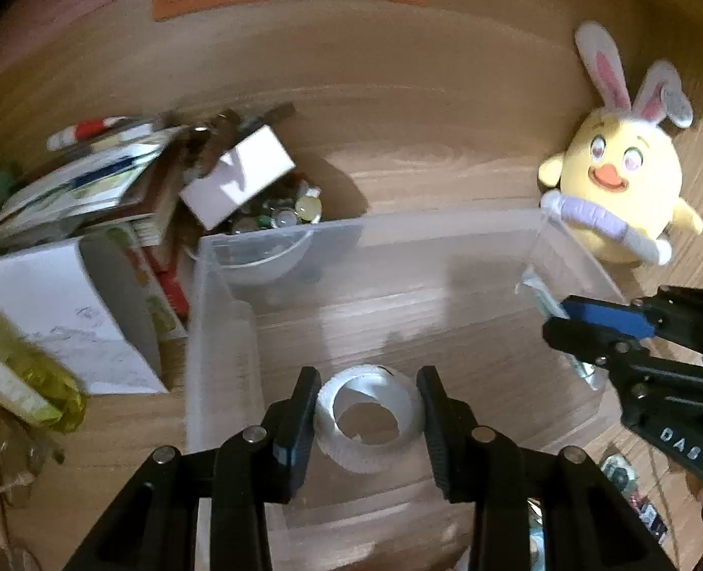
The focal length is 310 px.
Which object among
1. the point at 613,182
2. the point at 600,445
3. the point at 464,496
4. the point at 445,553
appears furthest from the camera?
the point at 613,182

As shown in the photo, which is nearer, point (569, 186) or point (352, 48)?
point (352, 48)

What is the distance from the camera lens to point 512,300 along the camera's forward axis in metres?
0.244

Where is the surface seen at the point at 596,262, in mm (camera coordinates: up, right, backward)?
(19, 176, -173)

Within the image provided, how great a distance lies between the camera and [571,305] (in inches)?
5.60

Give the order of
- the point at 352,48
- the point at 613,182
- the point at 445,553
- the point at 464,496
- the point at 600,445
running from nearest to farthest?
the point at 464,496 → the point at 445,553 → the point at 600,445 → the point at 352,48 → the point at 613,182

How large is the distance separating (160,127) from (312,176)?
0.474ft

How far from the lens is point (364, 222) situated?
0.184 meters

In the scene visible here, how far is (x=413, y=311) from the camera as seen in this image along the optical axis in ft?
0.767

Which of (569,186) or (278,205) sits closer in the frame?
(278,205)

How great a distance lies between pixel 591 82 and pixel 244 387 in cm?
46.7

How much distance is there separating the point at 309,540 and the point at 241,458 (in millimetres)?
115

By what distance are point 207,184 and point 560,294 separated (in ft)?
0.895

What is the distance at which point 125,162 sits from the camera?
0.122m

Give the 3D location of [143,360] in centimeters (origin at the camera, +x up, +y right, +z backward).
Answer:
(-4.3, -12.6, -15.3)

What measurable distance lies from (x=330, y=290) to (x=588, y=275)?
0.192m

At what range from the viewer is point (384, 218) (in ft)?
0.613

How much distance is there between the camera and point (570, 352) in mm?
124

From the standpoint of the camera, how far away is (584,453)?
5.6 centimetres

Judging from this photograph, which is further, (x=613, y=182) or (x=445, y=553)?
(x=613, y=182)

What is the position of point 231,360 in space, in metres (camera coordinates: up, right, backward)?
(-0.041, -0.068, -0.163)

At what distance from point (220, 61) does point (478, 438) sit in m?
0.267

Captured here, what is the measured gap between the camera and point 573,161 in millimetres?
267
